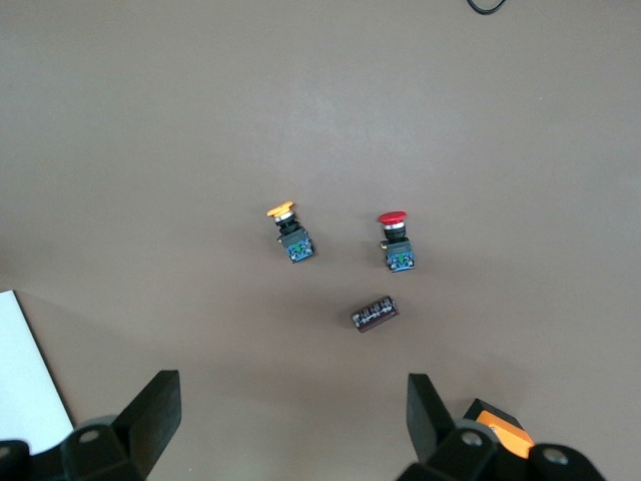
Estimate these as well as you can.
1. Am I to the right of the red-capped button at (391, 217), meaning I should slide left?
no
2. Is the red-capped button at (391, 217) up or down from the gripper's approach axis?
You'd move up.
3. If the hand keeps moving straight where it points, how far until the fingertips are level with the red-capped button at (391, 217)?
Estimated 36.6 centimeters.
